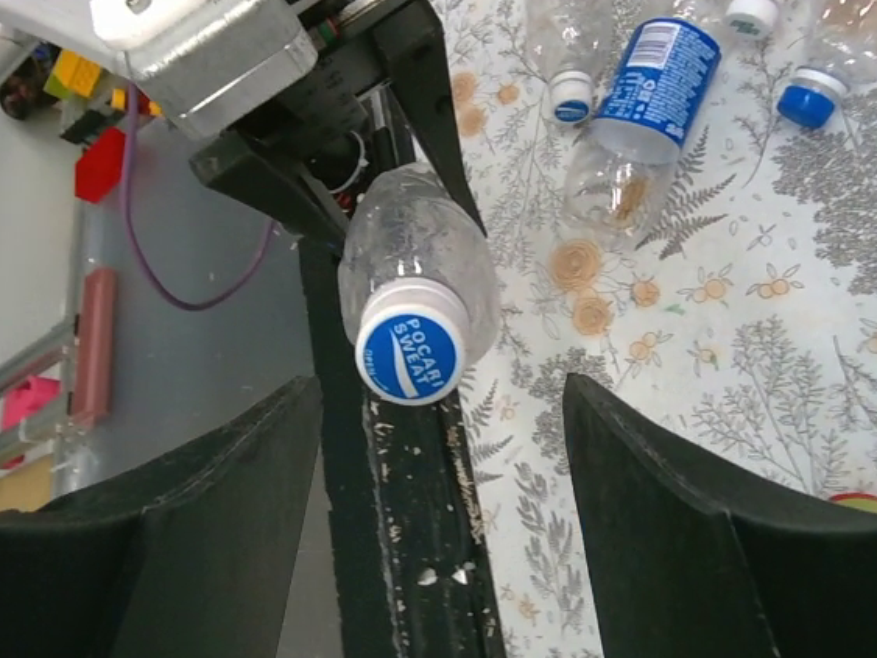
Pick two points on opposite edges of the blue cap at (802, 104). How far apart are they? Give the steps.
True size: about 3.0 cm
Endpoints: (782, 94), (829, 118)
Size in pixels = sqrt((829 - 782)^2 + (118 - 94)^2) = 53 px
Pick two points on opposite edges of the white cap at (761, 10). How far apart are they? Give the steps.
True size: about 3.0 cm
Endpoints: (732, 1), (779, 17)
Size in pixels = sqrt((779 - 732)^2 + (17 - 1)^2) = 50 px
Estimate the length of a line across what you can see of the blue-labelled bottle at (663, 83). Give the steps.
True size: about 5.9 cm
Endpoints: (618, 66), (702, 99)
Size in pixels = sqrt((702 - 618)^2 + (99 - 66)^2) = 90 px
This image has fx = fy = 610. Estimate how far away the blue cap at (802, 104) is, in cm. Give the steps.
Distance from the camera = focal length * true size / size in pixels = 610 * 3.0 / 53 = 34.5 cm
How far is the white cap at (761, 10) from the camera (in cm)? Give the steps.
Distance from the camera = focal length * true size / size in pixels = 610 * 3.0 / 50 = 36.6 cm
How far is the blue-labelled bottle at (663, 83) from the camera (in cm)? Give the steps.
Distance from the camera = focal length * true size / size in pixels = 610 * 5.9 / 90 = 40.0 cm
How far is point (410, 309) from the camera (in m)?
0.16
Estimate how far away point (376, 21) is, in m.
0.20
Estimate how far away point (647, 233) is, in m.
0.41
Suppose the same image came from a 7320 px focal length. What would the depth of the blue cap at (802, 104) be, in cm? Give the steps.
Distance from the camera = focal length * true size / size in pixels = 7320 * 3.0 / 53 = 414.3 cm
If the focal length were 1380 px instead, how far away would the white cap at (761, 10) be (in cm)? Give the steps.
Distance from the camera = focal length * true size / size in pixels = 1380 * 3.0 / 50 = 82.8 cm
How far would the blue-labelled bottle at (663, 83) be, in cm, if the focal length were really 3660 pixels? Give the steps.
Distance from the camera = focal length * true size / size in pixels = 3660 * 5.9 / 90 = 239.9 cm
